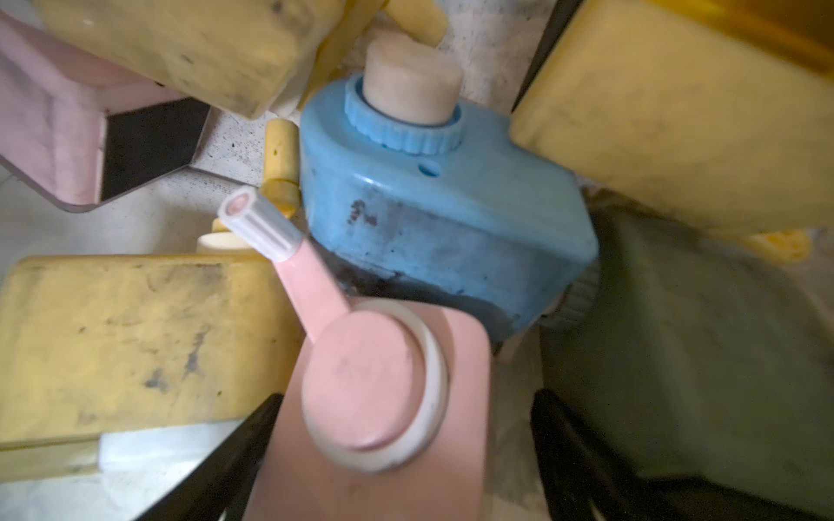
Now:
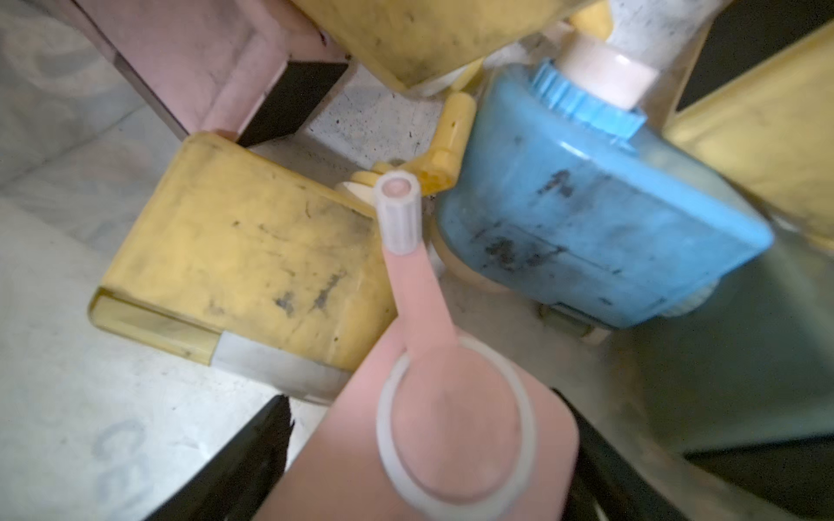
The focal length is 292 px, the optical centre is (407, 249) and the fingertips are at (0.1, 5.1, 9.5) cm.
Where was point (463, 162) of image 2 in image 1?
[299, 186]
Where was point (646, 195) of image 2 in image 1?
[444, 219]
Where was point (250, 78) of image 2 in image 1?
[73, 139]
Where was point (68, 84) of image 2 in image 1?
out of view
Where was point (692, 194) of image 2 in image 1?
[496, 213]
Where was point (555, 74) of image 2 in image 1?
[350, 96]
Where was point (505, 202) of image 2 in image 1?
[329, 233]
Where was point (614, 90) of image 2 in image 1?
[406, 107]
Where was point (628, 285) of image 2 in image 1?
[479, 304]
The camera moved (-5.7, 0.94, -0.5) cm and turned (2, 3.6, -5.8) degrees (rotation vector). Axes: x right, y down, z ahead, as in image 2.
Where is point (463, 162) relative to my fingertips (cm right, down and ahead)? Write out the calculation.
Same point in image 1: (299, 186)
Lens distortion: small
Corrected for the turn = (299, 186) rotated by (-2, -3.6, 5.8) degrees = (285, 183)
Parallax in x = 285 - 463 = -178 px
Pixels from centre = 285 - 407 = -122 px
Depth = (focal length × move right - pixels from centre × move ahead) / parallax = (292 × (-5.7) - (-122) × (-0.5)) / (-178) = (-1664.4 - 61) / (-178) = -1725.4 / (-178) = 9.7 cm
Right of the camera ≈ 1.9 cm
Down from the camera ≈ -2.7 cm
Offset = (right, down, depth) - fingertips = (1.9, -2.7, 9.7) - (0.1, 5.1, 9.5) = (1.8, -7.8, 0.2) cm
Between the fingers? no
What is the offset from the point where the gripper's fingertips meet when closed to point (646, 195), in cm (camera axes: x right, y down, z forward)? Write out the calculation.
Same point in image 1: (444, 219)
Lens distortion: small
Corrected for the turn = (444, 219) rotated by (-2, -3.6, 5.8) degrees = (428, 232)
Parallax in x = 428 - 646 = -218 px
Pixels from centre = 428 - 407 = 21 px
Depth = (focal length × move right - pixels from centre × move ahead) / parallax = (292 × (-5.7) - 21 × (-0.5)) / (-218) = (-1664.4 - (-10.5)) / (-218) = -1653.9 / (-218) = 7.6 cm
Right of the camera = (x - centre x) × depth / focal length = (646 - 407) × 7.6 / 292 = 6.2 cm
Down from the camera = (y - centre y) × depth / focal length = (195 - 249) × 7.6 / 292 = -1.4 cm
Offset = (right, down, depth) - fingertips = (6.2, -1.4, 7.6) - (0.1, 5.1, 9.5) = (6.1, -6.5, -1.9) cm
Between the fingers? no
